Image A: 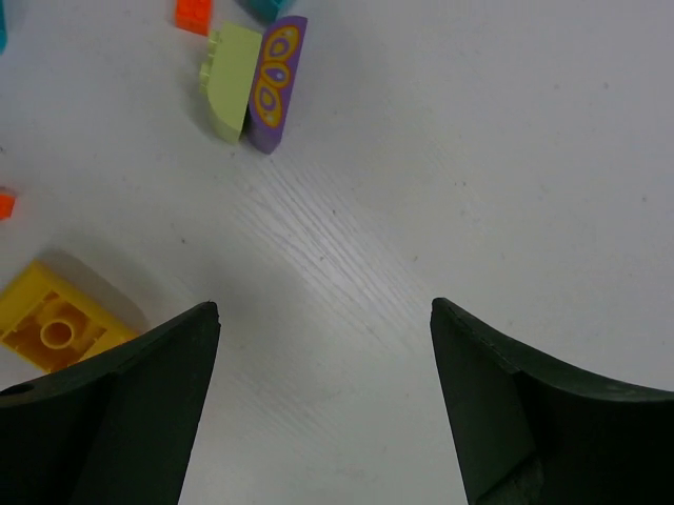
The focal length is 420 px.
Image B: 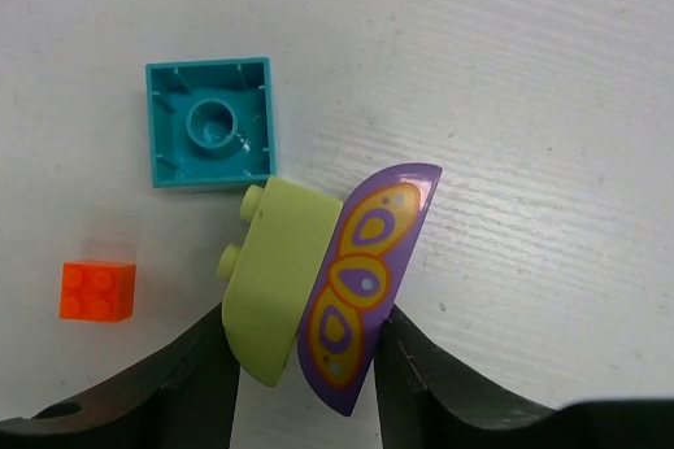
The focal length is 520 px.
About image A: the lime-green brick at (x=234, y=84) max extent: 4.9 centimeters.
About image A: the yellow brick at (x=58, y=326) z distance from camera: 18.5 centimeters.
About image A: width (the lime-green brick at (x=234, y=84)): 2.4 centimeters.
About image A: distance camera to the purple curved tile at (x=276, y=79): 19.7 centimeters.
